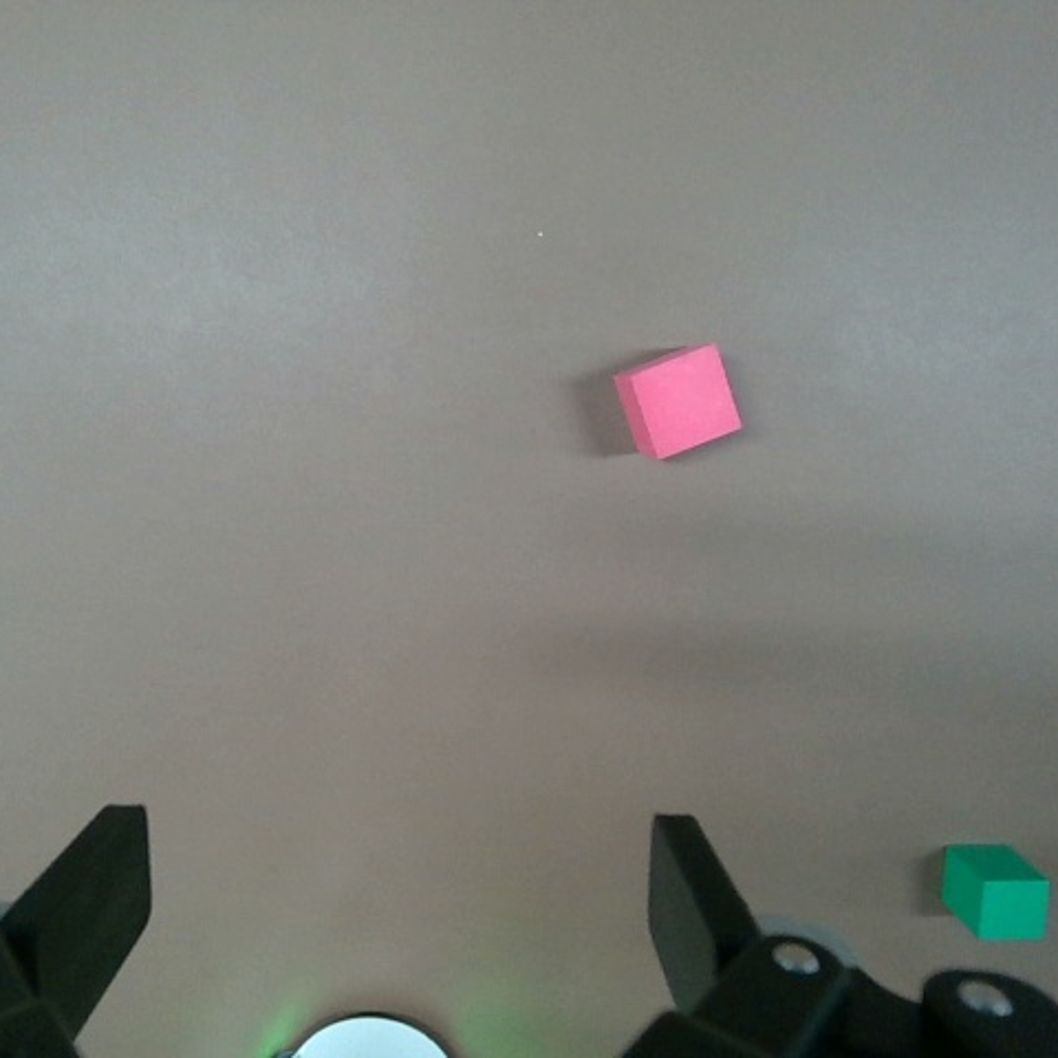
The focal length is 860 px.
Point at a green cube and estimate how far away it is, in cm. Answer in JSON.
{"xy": [992, 891], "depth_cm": 63.2}
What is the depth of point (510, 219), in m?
0.597
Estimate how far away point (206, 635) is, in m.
0.654
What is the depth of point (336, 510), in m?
0.635
